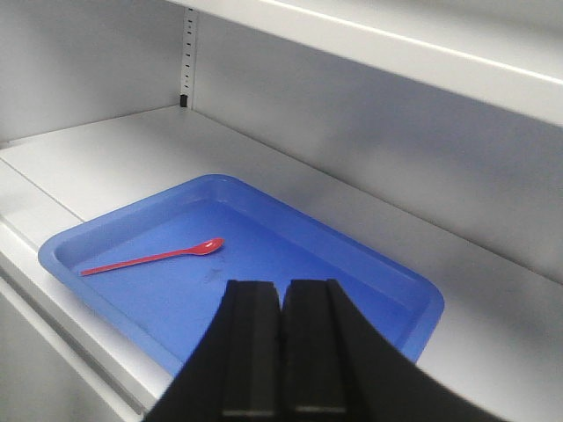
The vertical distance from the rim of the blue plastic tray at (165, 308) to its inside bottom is 3.1 centimeters.
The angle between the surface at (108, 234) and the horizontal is 72°.
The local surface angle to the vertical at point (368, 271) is 19°.
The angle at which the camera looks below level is 32°.
